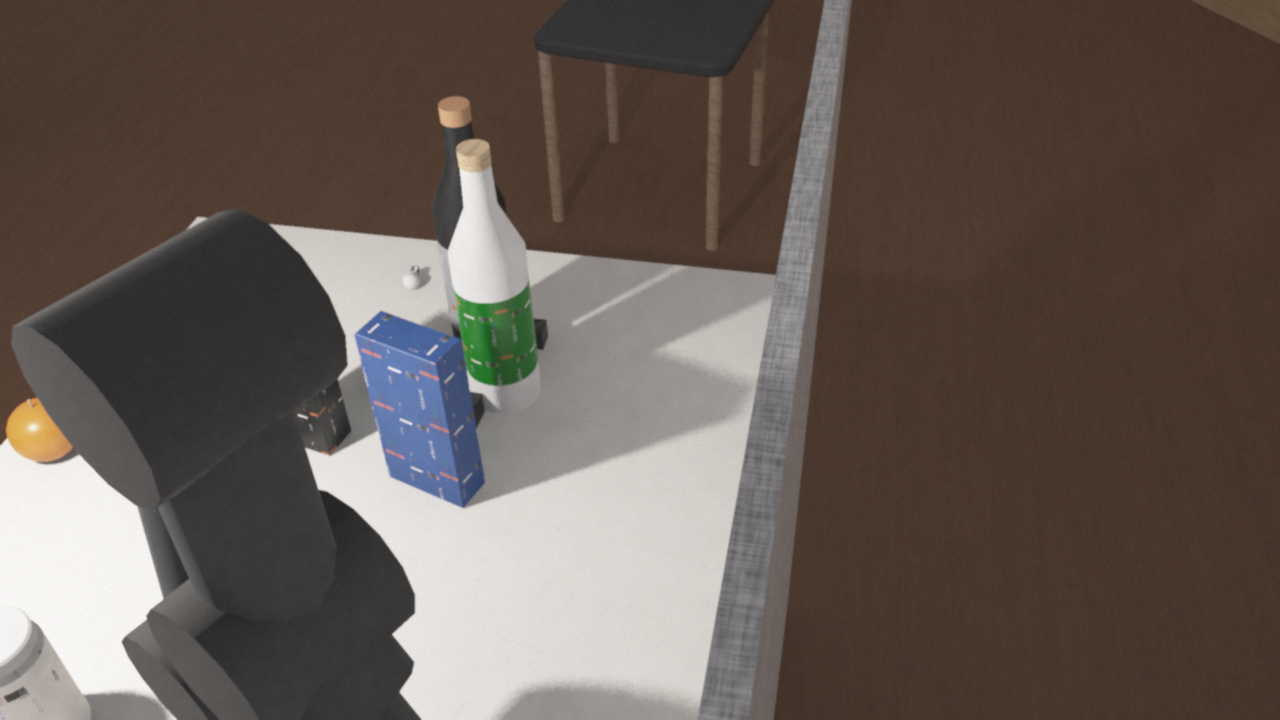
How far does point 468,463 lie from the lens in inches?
42.65

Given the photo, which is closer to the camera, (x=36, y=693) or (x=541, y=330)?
(x=36, y=693)

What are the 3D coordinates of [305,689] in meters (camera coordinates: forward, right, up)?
(0.607, -0.180, -0.177)

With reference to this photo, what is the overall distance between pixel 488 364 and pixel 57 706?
1.592 feet

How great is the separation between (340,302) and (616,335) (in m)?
0.339

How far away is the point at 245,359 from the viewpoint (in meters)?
0.503

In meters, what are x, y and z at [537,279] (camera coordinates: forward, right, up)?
(1.376, -0.125, 0.098)

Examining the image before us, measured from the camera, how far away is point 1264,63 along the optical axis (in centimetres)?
319.5

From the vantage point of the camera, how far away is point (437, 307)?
1340 millimetres

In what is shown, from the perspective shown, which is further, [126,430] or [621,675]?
[621,675]

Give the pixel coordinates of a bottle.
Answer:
(492, 291)

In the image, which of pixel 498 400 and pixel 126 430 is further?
pixel 498 400

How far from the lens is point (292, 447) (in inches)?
22.13

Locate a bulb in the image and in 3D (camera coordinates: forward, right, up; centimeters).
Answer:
(412, 278), at (135.4, -27.3, 9.8)

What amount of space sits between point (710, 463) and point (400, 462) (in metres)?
0.308

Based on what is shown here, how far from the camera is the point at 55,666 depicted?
0.878 metres

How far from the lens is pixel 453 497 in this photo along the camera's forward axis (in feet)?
3.601

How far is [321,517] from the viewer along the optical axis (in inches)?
23.71

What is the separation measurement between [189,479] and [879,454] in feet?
5.622
